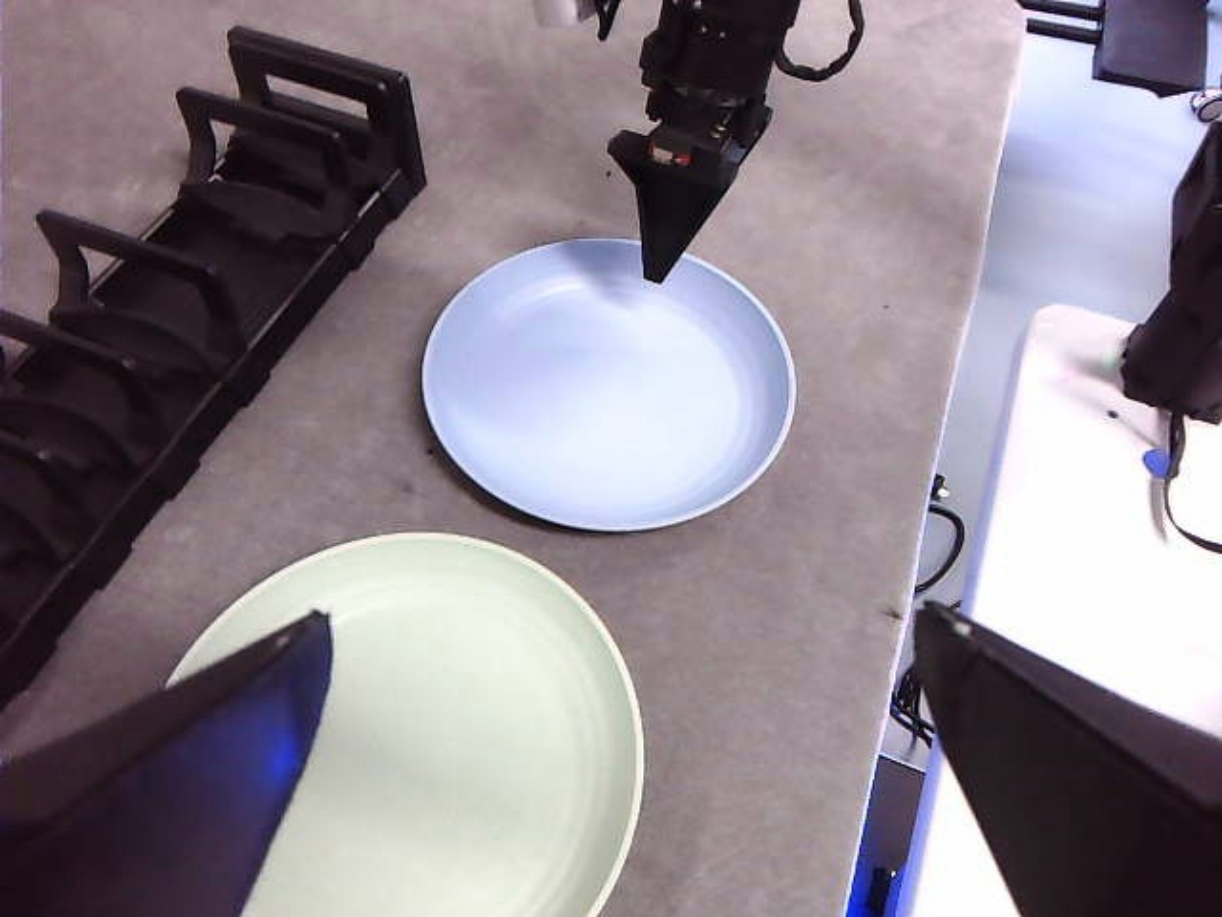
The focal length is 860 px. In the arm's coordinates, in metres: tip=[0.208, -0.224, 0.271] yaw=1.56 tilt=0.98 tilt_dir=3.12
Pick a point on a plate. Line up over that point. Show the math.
Plate: at (608, 400)
Where the gripper would land: (621, 910)
Error right in the picture ≈ -0.007 m
Error up in the picture ≈ 0.251 m
Picture right, in the arm's axes = (cos(yaw), sin(yaw)) = (cos(1.56), sin(1.56)) = (0.011, 1.000)
Picture up, in the arm's axes = (-sin(yaw), cos(yaw)) = (-1.000, 0.011)
Move = error right · picture right + error up · picture up = -0.007 · (0.011, 1.000) + 0.251 · (-1.000, 0.011) = (-0.251, -0.004) m
New position = tip + move = (0.208, -0.224) + (-0.251, -0.004) = (-0.043, -0.228) m
Length of the move = √((-0.251)² + (-0.004)²) = 0.251 m
Lined up already (within 0.02 m)? 0.251 ≥ 0.02, so no
